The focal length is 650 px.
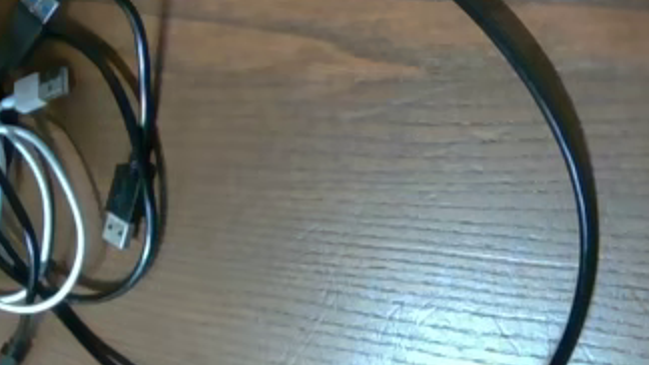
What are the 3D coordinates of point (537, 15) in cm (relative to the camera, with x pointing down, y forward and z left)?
(-4.8, 19.0, -6.2)

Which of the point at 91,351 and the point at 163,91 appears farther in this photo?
the point at 91,351

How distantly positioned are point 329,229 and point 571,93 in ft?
0.30

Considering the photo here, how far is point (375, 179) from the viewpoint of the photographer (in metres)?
0.22

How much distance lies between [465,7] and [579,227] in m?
0.07

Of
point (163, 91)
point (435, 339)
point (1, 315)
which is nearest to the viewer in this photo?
point (435, 339)

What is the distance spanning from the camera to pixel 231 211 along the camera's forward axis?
0.822ft

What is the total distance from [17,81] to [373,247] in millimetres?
171

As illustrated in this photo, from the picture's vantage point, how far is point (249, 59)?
237 millimetres

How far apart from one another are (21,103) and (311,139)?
0.13m

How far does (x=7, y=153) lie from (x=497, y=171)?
21.9 cm

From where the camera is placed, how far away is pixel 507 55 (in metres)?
0.20

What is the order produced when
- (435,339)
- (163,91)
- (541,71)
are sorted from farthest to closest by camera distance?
(163,91)
(435,339)
(541,71)

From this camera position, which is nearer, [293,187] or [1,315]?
[293,187]

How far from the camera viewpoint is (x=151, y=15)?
25.5 centimetres

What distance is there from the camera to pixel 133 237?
0.902 ft

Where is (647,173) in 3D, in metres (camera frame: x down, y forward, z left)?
(-0.002, 0.181, -0.092)

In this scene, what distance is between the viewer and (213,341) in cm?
26.4

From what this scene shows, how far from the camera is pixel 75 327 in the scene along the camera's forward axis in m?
0.30

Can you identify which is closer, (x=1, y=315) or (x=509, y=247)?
(x=509, y=247)

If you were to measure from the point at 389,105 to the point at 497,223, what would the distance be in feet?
0.17

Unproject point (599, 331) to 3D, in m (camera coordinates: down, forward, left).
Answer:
(0.046, 0.193, -0.084)

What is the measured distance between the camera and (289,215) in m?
0.24
